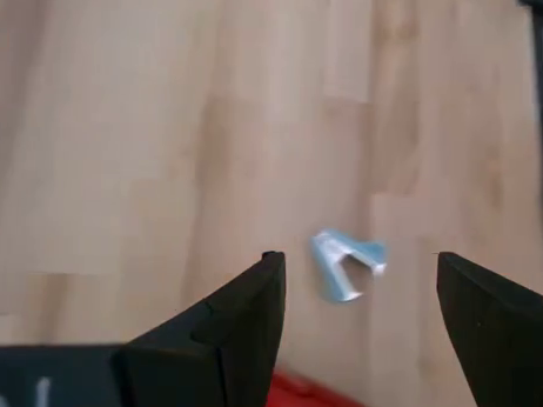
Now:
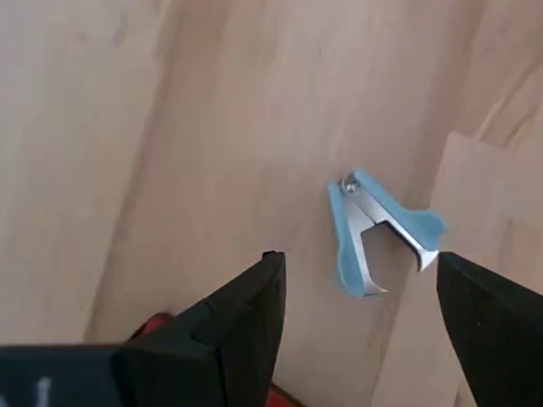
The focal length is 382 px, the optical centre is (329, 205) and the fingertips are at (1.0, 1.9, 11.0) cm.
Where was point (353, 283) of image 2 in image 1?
[339, 293]
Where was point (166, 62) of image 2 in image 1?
[201, 188]
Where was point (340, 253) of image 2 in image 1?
[325, 279]
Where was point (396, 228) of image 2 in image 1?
[354, 256]
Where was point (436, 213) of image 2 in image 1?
[377, 242]
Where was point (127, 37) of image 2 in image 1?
[176, 176]
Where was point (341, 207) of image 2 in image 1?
[320, 250]
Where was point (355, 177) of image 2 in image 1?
[325, 230]
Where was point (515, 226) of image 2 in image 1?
[424, 239]
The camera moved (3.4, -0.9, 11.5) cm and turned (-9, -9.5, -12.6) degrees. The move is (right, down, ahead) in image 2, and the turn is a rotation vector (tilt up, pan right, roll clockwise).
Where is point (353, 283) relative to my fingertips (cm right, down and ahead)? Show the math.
Match in image 1: (339, 293)
Lens distortion: small
With the camera's turn undone = (339, 293) rotated by (9, 9.5, 12.6) degrees = (389, 240)
Shift in y = 240 − 283 = -43 px
Pixels from centre = 240 − 205 = 35 px
Depth = (focal length × move down − pixels from centre × move ahead) / shift = (382 × (-0.9) − 35 × 11.5) / (-43) = (-343.8 − 402.5) / (-43) = -746.3 / (-43) = 17.4 cm
Right of the camera = (x − centre x) × depth / focal length = (353 − 329) × 17.4 / 382 = 1.1 cm
Down from the camera = (y − centre y) × depth / focal length = (283 − 205) × 17.4 / 382 = 3.6 cm
Offset = (right, down, depth) − fingertips = (1.1, 3.6, 17.4) − (1.0, 1.9, 11.0) = (0.1, 1.7, 6.4) cm
Would closing now pinch that exact spot? no
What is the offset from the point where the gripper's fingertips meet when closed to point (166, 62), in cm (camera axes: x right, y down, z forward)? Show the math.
Match in image 1: (201, 188)
Lens distortion: small
With the camera's turn undone = (201, 188) rotated by (9, 9.5, 12.6) degrees = (279, 109)
Shift in x = 279 − 166 = 113 px
Pixels from centre = 279 − 329 = -50 px
Depth = (focal length × move right − pixels from centre × move ahead) / shift = (382 × 3.4 − (-50) × 11.5) / 113 = (1298.8 − (-575)) / 113 = 1873.8 / 113 = 16.6 cm
Right of the camera = (x − centre x) × depth / focal length = (166 − 329) × 16.6 / 382 = -7.1 cm
Down from the camera = (y − centre y) × depth / focal length = (62 − 205) × 16.6 / 382 = -6.2 cm
Offset = (right, down, depth) − fingertips = (-7.1, -6.2, 16.6) − (1.0, 1.9, 11.0) = (-8.1, -8.1, 5.6) cm
Would closing now pinch that exact spot? no
